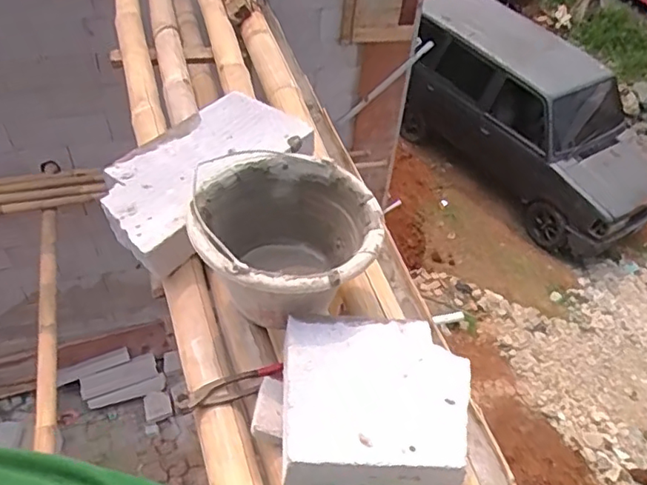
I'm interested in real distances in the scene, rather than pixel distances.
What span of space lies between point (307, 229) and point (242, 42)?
31.65 inches

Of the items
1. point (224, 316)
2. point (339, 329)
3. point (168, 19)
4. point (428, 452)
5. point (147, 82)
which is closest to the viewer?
point (428, 452)

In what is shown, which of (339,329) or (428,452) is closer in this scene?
(428,452)

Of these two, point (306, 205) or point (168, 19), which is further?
point (168, 19)

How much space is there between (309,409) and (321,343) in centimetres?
8.8

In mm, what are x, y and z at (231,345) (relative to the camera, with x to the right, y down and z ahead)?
(-131, 147, 812)

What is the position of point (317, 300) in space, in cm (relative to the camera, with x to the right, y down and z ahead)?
(-0.9, 8.0, 77.6)

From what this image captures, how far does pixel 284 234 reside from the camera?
894 mm

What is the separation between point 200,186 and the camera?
78.4 centimetres

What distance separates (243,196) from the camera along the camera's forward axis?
0.858 metres

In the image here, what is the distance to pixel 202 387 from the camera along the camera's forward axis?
2.444 ft

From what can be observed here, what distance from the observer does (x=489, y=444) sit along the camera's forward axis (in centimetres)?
139.3

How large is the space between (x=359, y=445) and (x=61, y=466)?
17.58 inches

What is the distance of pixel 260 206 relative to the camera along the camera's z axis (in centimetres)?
87.0

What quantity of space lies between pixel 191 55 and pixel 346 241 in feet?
2.841

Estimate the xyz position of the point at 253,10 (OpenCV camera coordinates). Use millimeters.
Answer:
(-180, -586, 1480)

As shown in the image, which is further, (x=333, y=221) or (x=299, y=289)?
(x=333, y=221)

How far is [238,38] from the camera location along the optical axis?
58.61 inches

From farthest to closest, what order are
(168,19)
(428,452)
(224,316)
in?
(168,19) > (224,316) > (428,452)

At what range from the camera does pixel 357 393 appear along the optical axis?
2.183 feet

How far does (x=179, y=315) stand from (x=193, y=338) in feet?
0.146

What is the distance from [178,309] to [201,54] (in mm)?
826

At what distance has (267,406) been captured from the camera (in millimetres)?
709
